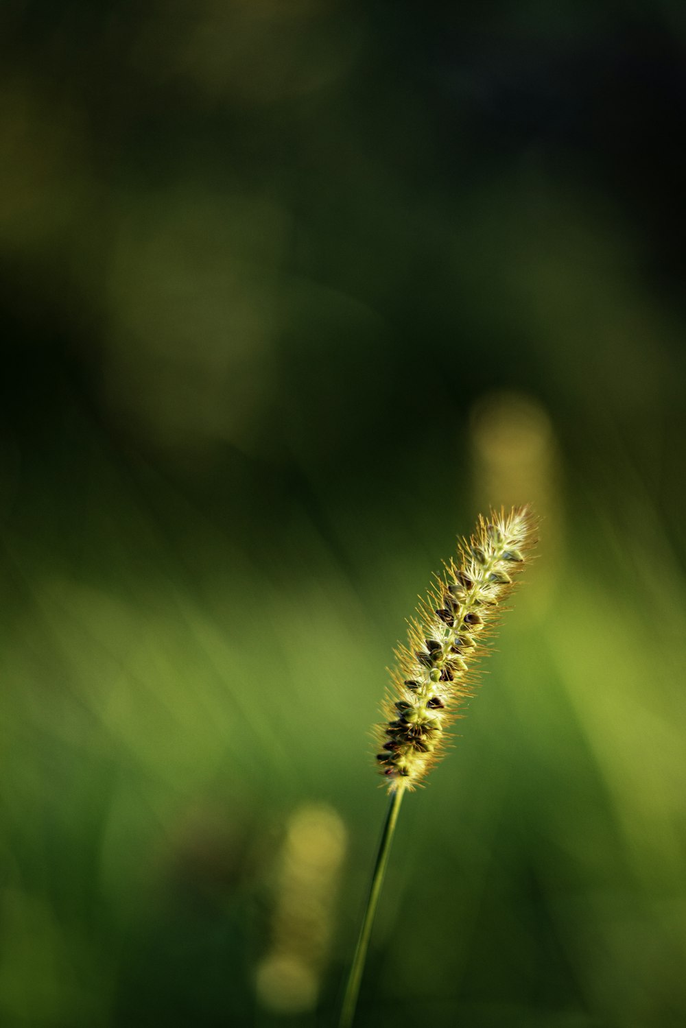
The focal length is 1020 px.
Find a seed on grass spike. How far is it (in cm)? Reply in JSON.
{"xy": [451, 642], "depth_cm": 16.0}
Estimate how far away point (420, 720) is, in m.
0.160
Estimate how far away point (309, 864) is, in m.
0.202
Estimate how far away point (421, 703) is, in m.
0.159
